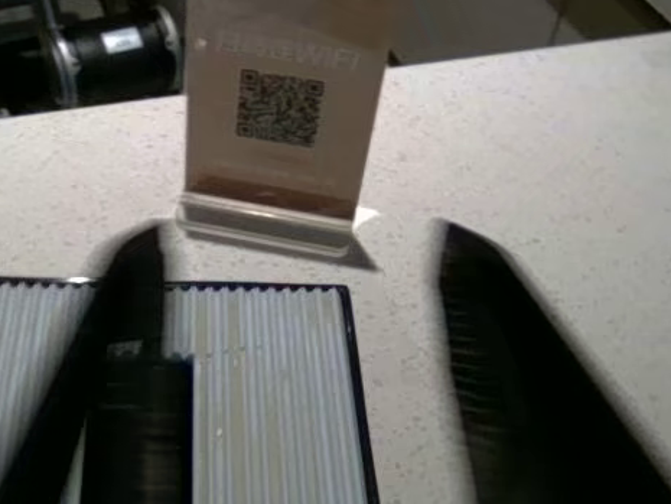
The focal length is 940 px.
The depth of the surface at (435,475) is 44.4cm.
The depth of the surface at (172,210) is 54.9cm.
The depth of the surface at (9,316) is 28.1cm.
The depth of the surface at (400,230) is 55.9cm.
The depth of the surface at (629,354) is 51.3cm.
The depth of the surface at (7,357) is 27.0cm.
